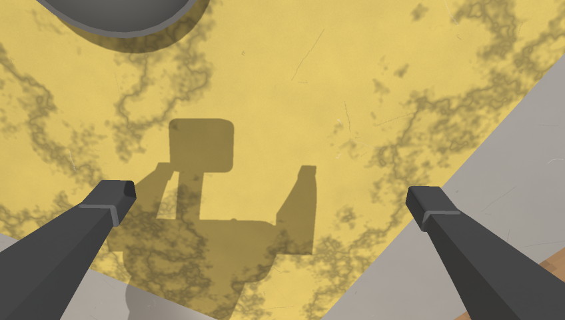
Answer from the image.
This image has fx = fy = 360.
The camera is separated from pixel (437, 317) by 34.2cm.
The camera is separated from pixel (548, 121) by 25.5cm.
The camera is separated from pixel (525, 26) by 22.7cm.
